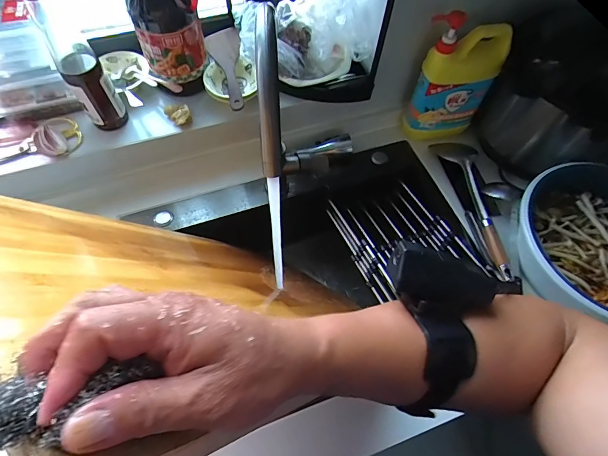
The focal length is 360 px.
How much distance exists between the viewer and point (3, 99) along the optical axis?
0.624 metres

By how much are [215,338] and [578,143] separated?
711 millimetres

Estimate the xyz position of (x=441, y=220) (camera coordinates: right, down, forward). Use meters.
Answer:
(0.279, -0.015, 0.729)

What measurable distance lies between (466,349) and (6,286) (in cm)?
32.4

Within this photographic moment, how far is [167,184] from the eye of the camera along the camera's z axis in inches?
31.64

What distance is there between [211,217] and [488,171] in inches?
23.02

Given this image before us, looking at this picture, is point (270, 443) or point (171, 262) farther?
point (270, 443)

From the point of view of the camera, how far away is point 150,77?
670 mm

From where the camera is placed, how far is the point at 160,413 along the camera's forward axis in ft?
0.526

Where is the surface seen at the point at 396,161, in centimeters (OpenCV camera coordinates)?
(20.6, -14.8, 80.7)

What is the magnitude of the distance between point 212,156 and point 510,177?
0.627m

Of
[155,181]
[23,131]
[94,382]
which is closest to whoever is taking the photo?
[94,382]

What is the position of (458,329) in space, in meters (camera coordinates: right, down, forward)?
(0.105, 0.069, 0.243)

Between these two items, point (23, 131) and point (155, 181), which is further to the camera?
point (155, 181)

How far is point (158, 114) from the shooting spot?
0.740 m

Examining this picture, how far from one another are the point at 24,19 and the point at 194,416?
0.671 metres

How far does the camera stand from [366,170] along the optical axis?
811mm

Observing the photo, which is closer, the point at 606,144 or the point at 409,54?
the point at 606,144

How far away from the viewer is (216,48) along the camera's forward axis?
70.5 cm

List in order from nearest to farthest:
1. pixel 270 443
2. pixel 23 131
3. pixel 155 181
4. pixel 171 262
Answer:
pixel 171 262
pixel 270 443
pixel 23 131
pixel 155 181

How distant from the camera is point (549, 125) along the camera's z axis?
24.93 inches

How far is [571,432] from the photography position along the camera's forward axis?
214 mm

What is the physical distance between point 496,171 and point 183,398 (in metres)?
0.764
